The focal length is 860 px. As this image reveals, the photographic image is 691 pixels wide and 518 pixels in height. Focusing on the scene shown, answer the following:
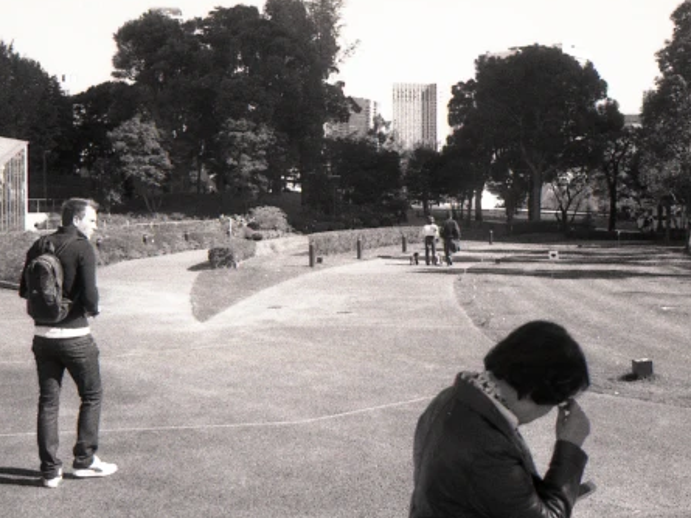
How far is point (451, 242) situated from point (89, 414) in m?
24.4

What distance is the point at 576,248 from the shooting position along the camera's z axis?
46.8m

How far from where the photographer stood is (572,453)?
2316mm

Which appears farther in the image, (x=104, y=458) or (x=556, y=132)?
(x=556, y=132)

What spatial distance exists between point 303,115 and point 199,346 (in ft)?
135

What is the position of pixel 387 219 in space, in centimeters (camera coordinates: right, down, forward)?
(266, -251, 5413)

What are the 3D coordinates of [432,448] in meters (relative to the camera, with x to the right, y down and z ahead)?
(0.23, 0.50, 2.27)

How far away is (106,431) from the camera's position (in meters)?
7.31

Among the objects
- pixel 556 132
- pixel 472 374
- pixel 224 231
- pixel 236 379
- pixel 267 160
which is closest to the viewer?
pixel 472 374

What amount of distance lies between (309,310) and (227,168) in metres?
33.7

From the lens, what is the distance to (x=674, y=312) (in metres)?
17.3

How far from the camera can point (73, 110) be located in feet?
218

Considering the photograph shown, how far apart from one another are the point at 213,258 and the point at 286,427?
17753 mm

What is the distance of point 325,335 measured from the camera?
12880 mm

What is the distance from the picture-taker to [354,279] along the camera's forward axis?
2339 cm

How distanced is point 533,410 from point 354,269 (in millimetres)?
25706

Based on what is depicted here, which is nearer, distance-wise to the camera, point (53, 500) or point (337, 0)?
point (53, 500)

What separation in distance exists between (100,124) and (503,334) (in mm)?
56366

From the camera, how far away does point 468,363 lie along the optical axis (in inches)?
416

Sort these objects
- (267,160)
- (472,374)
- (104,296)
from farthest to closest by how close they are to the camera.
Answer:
(267,160), (104,296), (472,374)

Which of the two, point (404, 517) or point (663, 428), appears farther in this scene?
point (663, 428)

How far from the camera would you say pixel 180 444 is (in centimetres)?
688

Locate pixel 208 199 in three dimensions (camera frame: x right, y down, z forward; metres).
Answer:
(-8.78, -3.88, 55.76)
